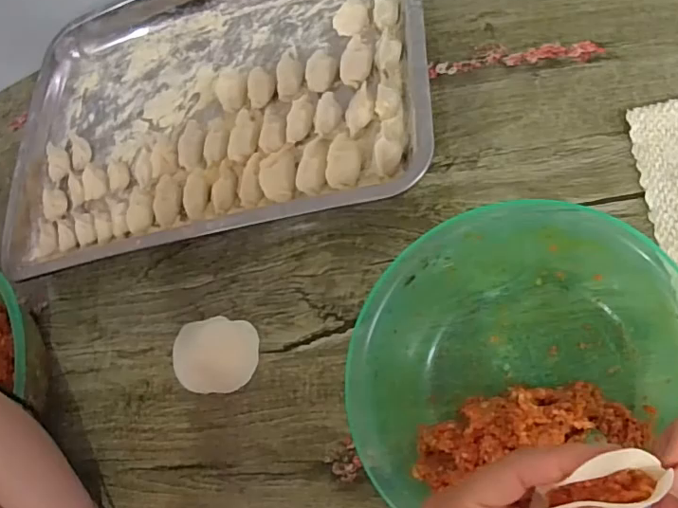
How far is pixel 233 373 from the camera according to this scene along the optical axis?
0.489 m

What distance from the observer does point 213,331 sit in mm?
504

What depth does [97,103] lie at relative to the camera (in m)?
0.665

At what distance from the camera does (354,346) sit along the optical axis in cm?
37.9

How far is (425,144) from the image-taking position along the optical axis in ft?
1.440

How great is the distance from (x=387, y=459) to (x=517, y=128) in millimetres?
291

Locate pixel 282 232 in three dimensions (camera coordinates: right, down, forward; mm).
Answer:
(-51, -19, 517)

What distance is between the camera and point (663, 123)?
41.9 cm

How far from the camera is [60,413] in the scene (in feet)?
1.787

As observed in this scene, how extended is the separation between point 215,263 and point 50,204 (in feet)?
0.794

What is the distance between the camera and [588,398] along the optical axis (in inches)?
14.57

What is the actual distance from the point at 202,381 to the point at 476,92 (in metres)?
0.351

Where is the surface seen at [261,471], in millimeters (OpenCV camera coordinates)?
(-71, 177, 460)

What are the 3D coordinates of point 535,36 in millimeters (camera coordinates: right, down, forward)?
(173, -208, 497)

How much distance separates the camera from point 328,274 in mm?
488
